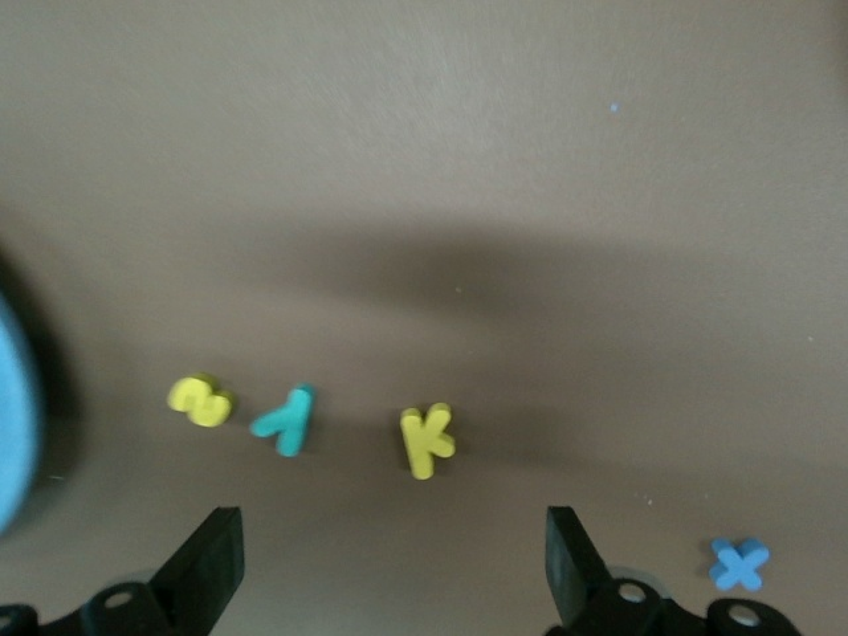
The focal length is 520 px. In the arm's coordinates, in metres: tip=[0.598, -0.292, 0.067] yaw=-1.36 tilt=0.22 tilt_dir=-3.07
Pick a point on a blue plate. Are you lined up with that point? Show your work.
Blue plate: pixel (19, 378)
Going straight down, the gripper lands at: (410, 411)
Gap right in the image ≈ -0.157 m
Gap up in the image ≈ 0.030 m
Image right, in the arm's axes = (cos(yaw), sin(yaw)) = (cos(-1.36), sin(-1.36)) = (0.209, -0.978)
Image up, in the arm's axes = (-sin(yaw), cos(yaw)) = (0.978, 0.209)
Move = gap right × image right + gap up × image up = -0.157 × (0.209, -0.978) + 0.030 × (0.978, 0.209) = (-0.003, 0.160) m
New position = tip + move = (0.598, -0.292) + (-0.003, 0.160) = (0.595, -0.132) m
Distance to move = √((-0.003)² + 0.160²) = 0.160 m
Lined up (within 0.02 m)? 0.160 ≥ 0.02, so no
